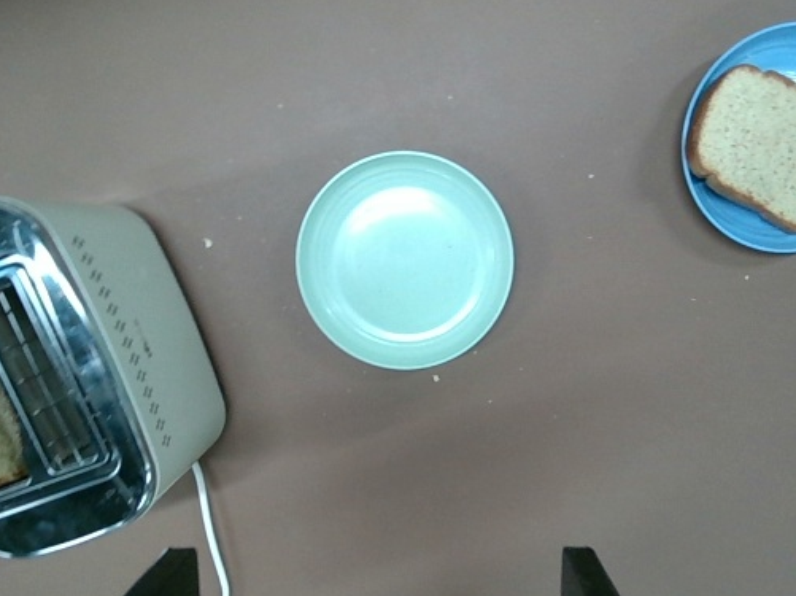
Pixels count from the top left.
hand lateral shift for the toaster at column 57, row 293: 0.235 m to the left
estimated depth of the toaster: 0.411 m
